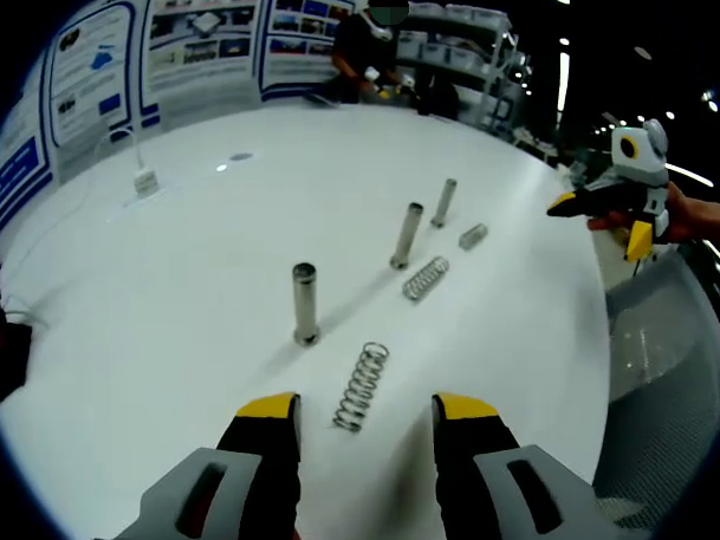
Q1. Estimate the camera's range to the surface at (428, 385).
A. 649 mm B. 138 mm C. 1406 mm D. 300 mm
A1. B.

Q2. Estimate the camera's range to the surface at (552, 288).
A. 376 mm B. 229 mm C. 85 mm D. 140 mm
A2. B.

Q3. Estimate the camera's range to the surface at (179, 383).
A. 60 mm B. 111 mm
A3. B.

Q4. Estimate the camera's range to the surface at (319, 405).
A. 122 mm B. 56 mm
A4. A.

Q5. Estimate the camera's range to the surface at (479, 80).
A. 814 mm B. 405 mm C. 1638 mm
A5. C.

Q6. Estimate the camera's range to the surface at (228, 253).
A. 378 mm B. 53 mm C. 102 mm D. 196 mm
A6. D.

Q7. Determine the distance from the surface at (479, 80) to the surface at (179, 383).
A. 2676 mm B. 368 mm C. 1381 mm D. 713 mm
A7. A.

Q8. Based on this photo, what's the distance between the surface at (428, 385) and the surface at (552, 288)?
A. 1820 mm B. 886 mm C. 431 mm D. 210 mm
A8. D.

